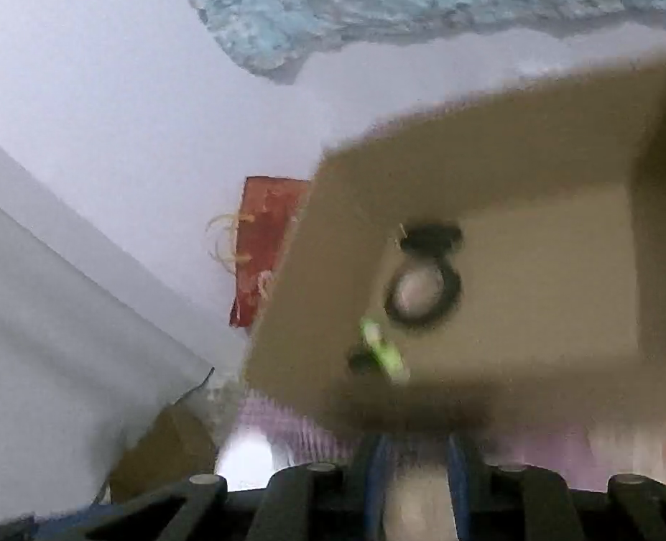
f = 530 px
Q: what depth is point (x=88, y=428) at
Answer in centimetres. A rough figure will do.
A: 119 cm
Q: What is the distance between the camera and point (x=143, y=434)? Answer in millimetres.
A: 1295 mm
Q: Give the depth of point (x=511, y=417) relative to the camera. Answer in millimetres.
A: 277 mm
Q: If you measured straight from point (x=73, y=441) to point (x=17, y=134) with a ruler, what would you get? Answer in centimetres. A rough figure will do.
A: 75 cm
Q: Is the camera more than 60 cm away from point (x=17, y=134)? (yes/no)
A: Yes
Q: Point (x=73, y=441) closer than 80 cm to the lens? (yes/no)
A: No
